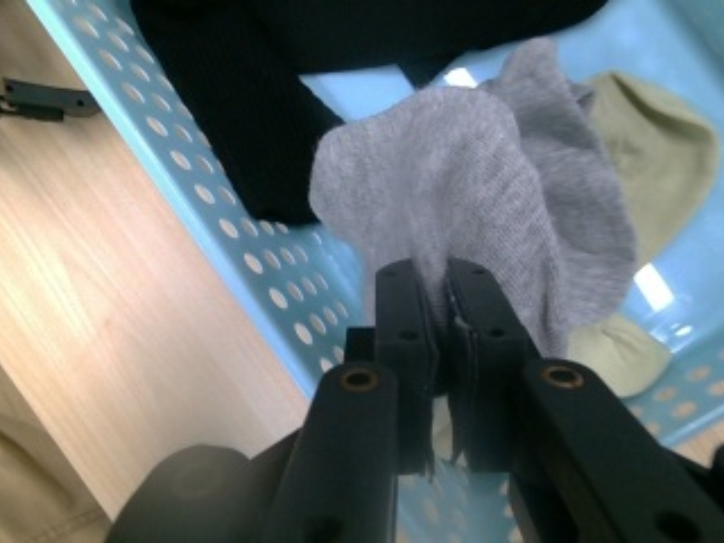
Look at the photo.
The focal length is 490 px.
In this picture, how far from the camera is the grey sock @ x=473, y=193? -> Roughly 12.1cm
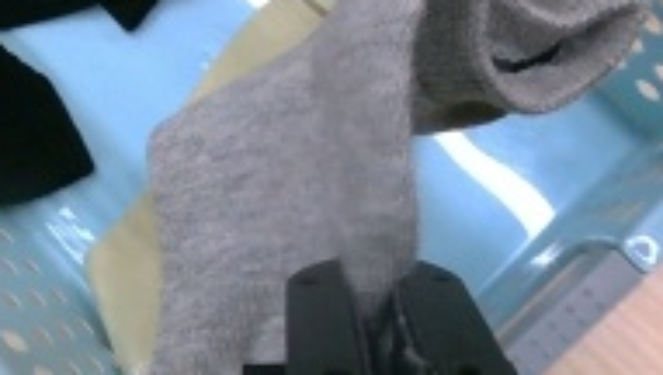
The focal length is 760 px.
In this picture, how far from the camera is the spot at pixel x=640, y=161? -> Roughly 25.5cm
